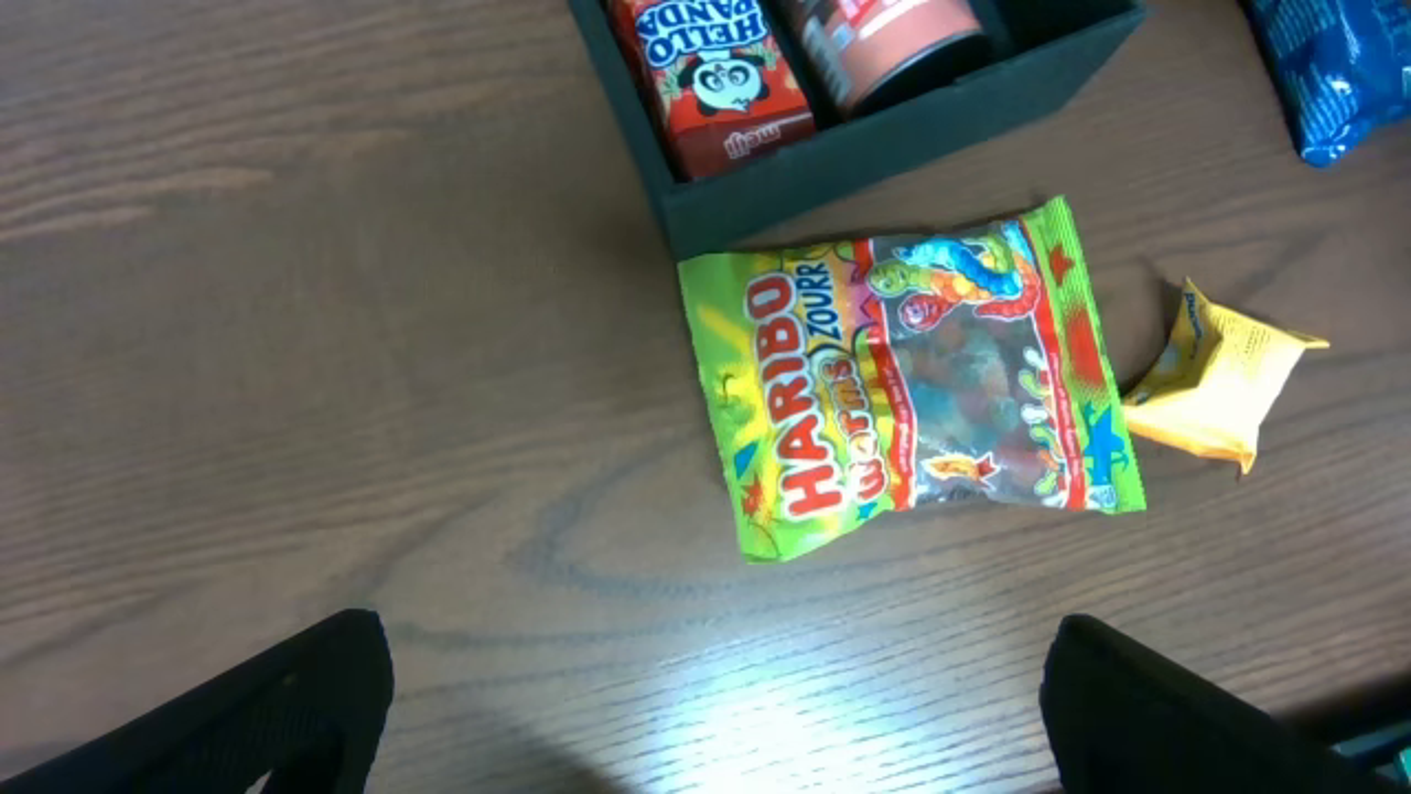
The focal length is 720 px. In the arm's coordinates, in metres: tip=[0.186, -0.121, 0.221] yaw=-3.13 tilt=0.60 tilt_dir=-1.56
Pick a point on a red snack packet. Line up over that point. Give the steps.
Red snack packet: at (733, 111)
Where the gripper would land: (706, 544)
Offset right in the picture ≈ 0.008 m
Offset up in the picture ≈ 0.177 m
Picture right, in the arm's axes = (cos(yaw), sin(yaw)) = (cos(-3.13), sin(-3.13)) = (-1.000, -0.012)
Picture up, in the arm's axes = (-sin(yaw), cos(yaw)) = (0.012, -1.000)
Move = offset right × picture right + offset up × picture up = 0.008 × (-1.000, -0.012) + 0.177 × (0.012, -1.000) = (-0.006, -0.177) m
Target = tip + move = (0.186, -0.121) + (-0.006, -0.177) = (0.180, -0.298) m
Distance to move = √((-0.006)² + (-0.177)²) = 0.177 m
Already lined up (within 0.02 m)? 0.177 ≥ 0.02, so no
